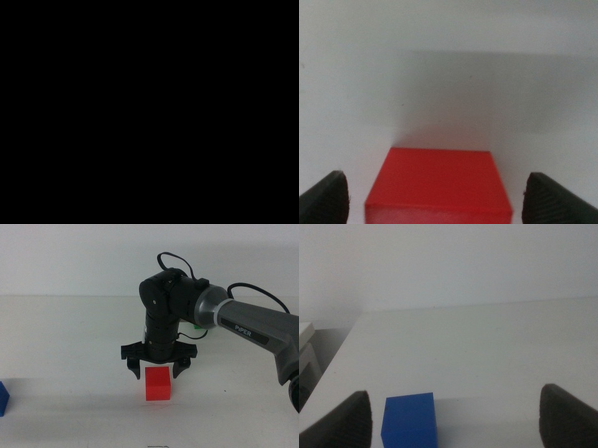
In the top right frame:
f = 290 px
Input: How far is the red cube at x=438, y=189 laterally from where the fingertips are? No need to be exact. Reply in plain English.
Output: For the red cube at x=438, y=189: 1 millimeter right.
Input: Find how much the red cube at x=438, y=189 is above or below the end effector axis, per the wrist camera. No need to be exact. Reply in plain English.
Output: Target offset 1 millimeter up.
